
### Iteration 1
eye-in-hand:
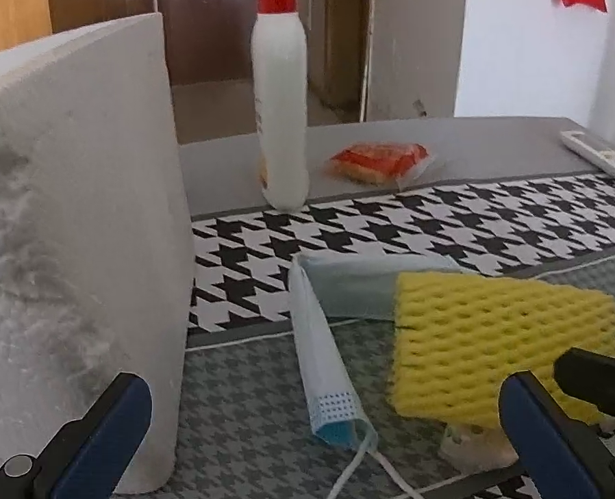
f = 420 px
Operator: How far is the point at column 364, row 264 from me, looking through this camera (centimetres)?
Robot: Approx. 20.8 cm

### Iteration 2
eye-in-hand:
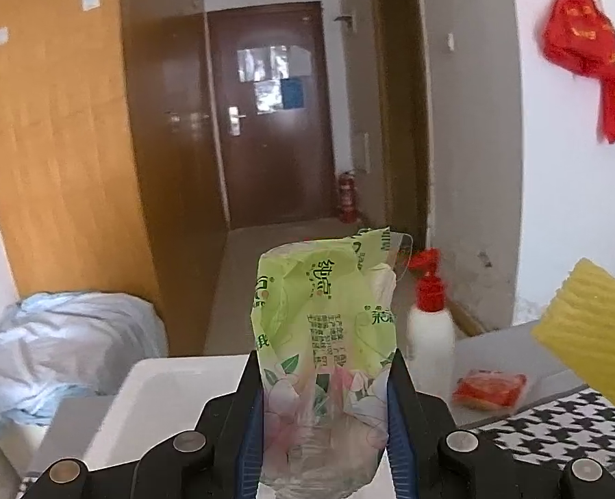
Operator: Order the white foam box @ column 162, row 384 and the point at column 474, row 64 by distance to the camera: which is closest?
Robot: The white foam box @ column 162, row 384
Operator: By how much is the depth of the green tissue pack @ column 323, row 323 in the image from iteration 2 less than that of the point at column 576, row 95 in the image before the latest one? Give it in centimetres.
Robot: 124.3 cm

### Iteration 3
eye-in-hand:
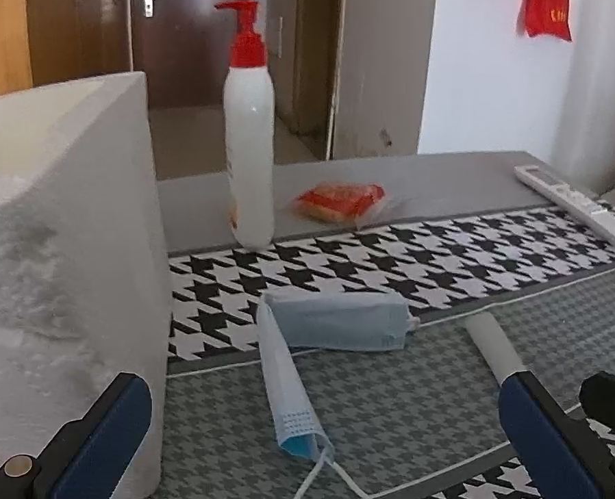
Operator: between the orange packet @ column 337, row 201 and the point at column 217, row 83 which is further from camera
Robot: The point at column 217, row 83
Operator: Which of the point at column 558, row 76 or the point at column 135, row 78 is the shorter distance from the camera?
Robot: The point at column 135, row 78
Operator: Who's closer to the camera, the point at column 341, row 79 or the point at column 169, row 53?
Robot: The point at column 341, row 79
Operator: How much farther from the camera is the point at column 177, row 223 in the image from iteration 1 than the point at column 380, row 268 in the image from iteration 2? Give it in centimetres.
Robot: 9.4 cm
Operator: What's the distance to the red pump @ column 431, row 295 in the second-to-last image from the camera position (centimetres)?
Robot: Approx. 35.5 cm

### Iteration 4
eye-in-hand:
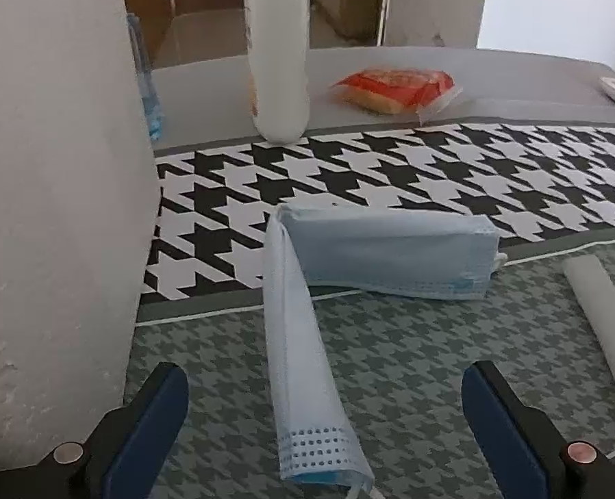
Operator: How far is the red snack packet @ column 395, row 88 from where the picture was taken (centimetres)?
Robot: Approx. 27.4 cm
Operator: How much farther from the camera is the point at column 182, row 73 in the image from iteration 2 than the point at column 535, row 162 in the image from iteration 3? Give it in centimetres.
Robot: 155.2 cm
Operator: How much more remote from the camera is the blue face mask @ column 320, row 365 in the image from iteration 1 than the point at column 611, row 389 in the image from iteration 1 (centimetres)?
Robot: Approx. 5.2 cm
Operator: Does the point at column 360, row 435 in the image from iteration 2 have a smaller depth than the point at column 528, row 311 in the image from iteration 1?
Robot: Yes
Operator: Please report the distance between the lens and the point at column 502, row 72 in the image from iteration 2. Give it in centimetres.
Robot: Approx. 128.1 cm
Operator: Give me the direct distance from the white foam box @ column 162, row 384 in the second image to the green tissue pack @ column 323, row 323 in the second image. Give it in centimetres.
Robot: Approx. 21.2 cm
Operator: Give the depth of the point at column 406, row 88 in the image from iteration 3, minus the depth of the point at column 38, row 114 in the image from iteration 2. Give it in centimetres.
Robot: 28.5 cm
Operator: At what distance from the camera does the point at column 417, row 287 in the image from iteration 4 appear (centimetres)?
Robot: Approx. 16.9 cm
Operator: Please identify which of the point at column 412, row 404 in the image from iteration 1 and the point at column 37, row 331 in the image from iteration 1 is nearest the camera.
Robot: The point at column 37, row 331 in the image from iteration 1
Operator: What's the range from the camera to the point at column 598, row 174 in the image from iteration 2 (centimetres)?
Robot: Approx. 131.5 cm
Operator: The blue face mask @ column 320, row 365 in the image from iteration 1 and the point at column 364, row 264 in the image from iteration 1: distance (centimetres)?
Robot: Approx. 6.7 cm
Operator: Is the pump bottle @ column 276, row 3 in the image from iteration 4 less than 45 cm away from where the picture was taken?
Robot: Yes
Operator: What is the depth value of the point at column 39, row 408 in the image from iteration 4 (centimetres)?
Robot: Approx. 8.3 cm
